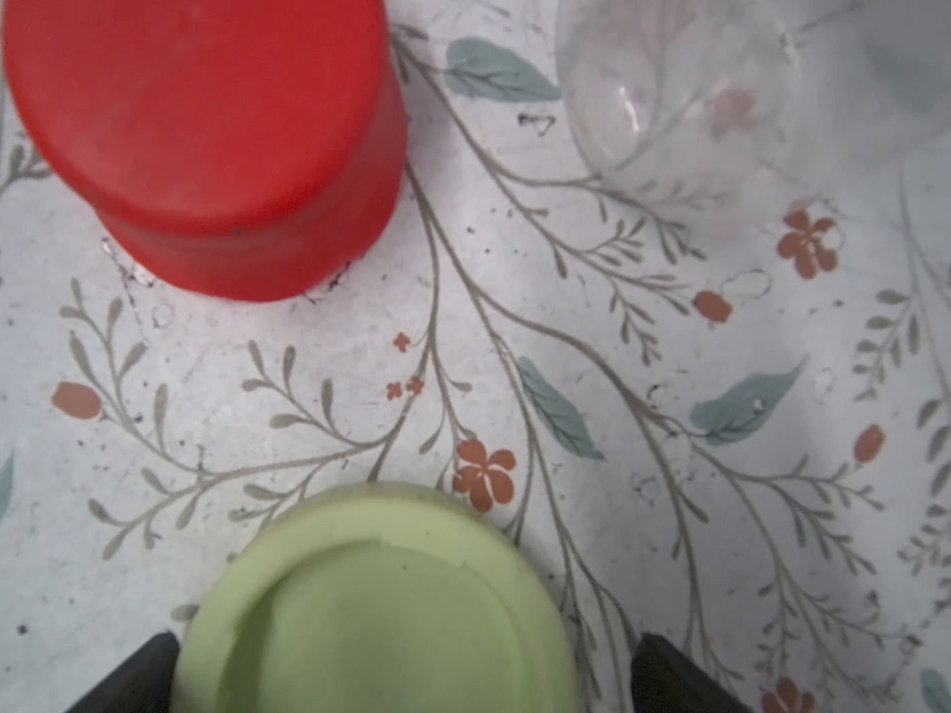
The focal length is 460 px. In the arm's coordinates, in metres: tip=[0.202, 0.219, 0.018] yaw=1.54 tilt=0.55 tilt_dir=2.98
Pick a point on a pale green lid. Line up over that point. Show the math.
Pale green lid: at (375, 689)
Going straight down, the gripper lands at: (412, 664)
Offset right in the picture ≈ -0.008 m
Offset up in the picture ≈ -0.004 m
Picture right, in the arm's axes = (cos(yaw), sin(yaw)) = (cos(1.54), sin(1.54)) = (0.031, 1.000)
Picture up, in the arm's axes = (-sin(yaw), cos(yaw)) = (-1.000, 0.031)
Move = offset right × picture right + offset up × picture up = -0.008 × (0.031, 1.000) + (-0.004) × (-1.000, 0.031) = (0.004, -0.008) m
New position = tip + move = (0.202, 0.219) + (0.004, -0.008) = (0.206, 0.211) m
Distance to move = √(0.004² + (-0.008)²) = 0.009 m
Already lined up (within 0.02 m)? 0.009 < 0.02, so yes
